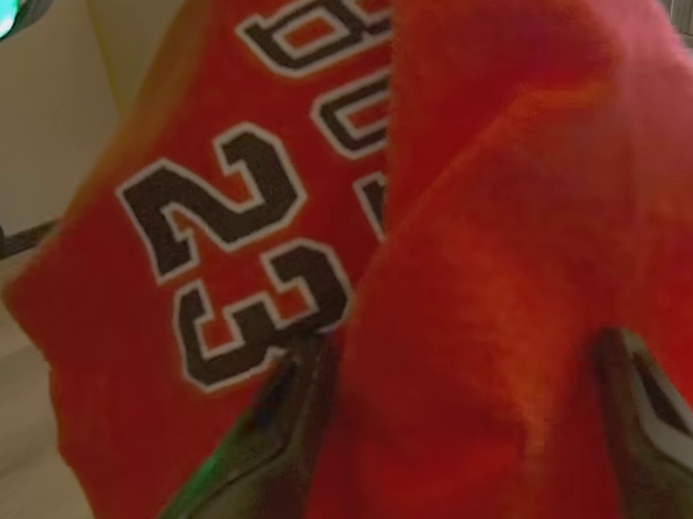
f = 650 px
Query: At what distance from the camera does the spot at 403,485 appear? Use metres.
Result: roughly 0.100 metres
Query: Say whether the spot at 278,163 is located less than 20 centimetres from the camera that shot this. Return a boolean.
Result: true
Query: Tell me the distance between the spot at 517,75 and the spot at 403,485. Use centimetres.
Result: roughly 6.5 centimetres
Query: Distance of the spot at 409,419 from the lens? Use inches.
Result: roughly 3.9 inches
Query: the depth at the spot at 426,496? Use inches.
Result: roughly 3.9 inches
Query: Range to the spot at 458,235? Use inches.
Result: roughly 3.8 inches
